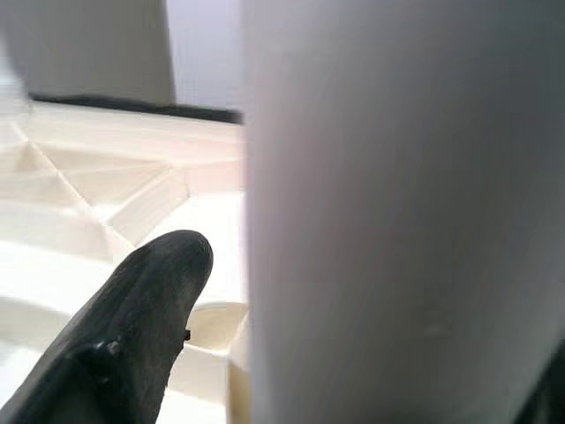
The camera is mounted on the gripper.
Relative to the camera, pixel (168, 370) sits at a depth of 2.7 inches.
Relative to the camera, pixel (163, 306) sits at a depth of 2.7 inches.
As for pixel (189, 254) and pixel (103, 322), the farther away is pixel (189, 254).
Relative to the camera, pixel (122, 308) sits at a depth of 2.5 inches.
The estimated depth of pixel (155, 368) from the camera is 2.6 inches.
